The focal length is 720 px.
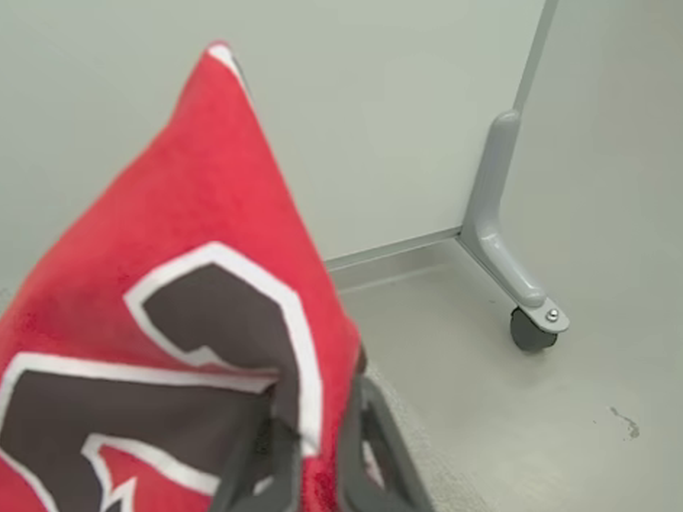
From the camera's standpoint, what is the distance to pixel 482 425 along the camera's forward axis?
82.7 cm

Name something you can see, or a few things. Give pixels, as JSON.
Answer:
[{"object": "garment", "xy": [145, 431]}, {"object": "wheeled stand leg", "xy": [518, 286]}]

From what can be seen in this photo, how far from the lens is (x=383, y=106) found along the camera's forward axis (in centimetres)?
81.8

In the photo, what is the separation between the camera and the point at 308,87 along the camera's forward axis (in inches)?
29.43

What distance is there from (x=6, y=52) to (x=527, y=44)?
0.570m

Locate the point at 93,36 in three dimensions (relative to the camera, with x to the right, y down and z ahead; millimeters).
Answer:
(-205, -181, 602)

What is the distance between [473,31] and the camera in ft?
2.696

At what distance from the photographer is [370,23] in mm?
744

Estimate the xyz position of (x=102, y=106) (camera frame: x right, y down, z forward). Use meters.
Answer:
(-0.212, -0.132, 0.640)

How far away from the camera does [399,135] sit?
853mm

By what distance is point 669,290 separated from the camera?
107.1 centimetres

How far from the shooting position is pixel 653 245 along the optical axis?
1.146m
